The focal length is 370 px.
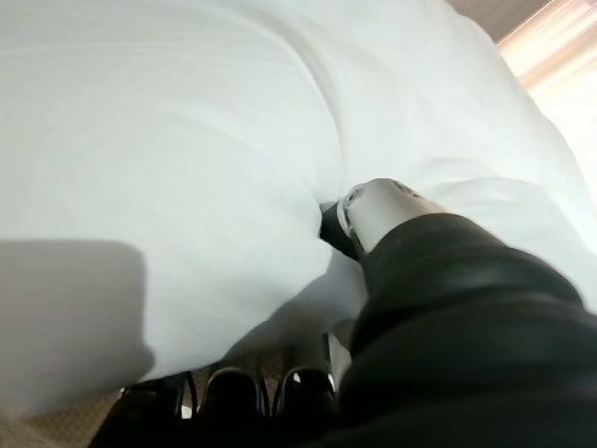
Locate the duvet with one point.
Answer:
(188, 164)

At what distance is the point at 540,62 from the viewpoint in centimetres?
263.9

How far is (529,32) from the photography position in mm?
2617

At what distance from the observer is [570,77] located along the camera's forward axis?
2.544 m

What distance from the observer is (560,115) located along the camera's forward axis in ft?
8.750

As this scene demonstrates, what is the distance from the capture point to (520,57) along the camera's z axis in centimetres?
270.4

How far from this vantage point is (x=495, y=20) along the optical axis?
2.639 metres

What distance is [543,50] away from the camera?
259.6 cm
